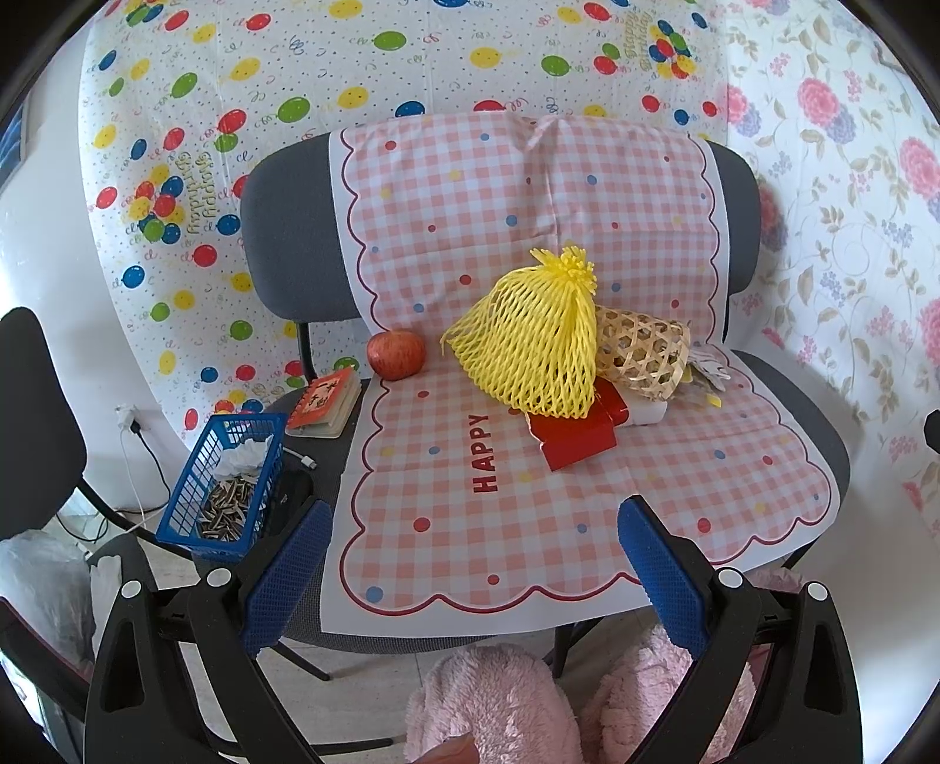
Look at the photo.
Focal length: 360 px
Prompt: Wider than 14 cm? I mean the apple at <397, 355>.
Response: No.

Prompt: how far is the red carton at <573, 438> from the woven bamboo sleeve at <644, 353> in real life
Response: Approximately 10.5 cm.

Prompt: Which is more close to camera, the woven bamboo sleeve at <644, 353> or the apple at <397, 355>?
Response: The woven bamboo sleeve.

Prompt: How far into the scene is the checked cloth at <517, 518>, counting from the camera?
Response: Approximately 30.0 cm.

